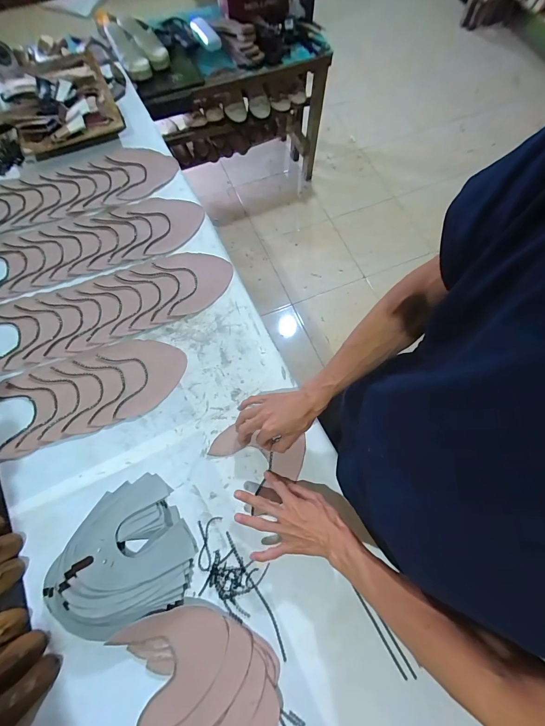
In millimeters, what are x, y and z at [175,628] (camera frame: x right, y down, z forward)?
(-157, 430, 526)

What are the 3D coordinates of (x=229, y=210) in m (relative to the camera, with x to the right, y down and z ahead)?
(-0.232, -0.825, 1.759)

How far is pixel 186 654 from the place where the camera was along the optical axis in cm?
51.7

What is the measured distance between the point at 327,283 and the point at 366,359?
1274 mm

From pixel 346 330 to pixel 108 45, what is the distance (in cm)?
145.2

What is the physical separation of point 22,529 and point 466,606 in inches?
27.12

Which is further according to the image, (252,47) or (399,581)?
(252,47)

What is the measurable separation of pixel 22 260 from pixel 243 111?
1179 millimetres

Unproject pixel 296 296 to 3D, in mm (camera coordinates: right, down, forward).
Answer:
(123, -338, 1636)

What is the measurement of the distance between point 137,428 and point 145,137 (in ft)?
2.595

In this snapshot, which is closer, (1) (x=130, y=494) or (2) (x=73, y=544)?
(2) (x=73, y=544)

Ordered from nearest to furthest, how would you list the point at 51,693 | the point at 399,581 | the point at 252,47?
the point at 399,581 → the point at 51,693 → the point at 252,47

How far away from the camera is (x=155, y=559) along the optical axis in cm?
54.0

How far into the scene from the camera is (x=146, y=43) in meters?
1.138

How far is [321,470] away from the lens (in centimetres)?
60.9

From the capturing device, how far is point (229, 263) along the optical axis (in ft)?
2.489

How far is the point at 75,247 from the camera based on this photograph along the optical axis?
770 millimetres

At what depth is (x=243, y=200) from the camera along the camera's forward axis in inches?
71.01

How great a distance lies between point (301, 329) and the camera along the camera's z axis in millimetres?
1562

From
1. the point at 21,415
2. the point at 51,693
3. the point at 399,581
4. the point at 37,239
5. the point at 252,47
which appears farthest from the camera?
the point at 252,47

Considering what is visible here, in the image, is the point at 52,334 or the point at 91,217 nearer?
the point at 52,334

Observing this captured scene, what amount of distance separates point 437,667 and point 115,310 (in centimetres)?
76.1

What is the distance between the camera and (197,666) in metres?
0.513
